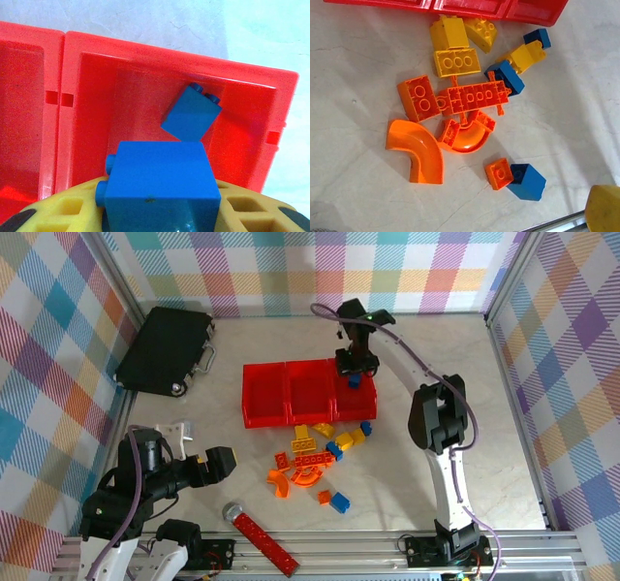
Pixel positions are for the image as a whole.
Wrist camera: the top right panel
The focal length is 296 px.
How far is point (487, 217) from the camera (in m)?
0.364
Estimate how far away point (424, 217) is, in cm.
32.0
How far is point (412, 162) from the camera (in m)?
0.323
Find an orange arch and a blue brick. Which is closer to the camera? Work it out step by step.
Orange arch: at (417, 150), depth: about 31.8 cm
Blue brick: at (526, 181), depth: about 37.1 cm
Comparison: 31.8 < 37.1
Closer to the camera: orange arch
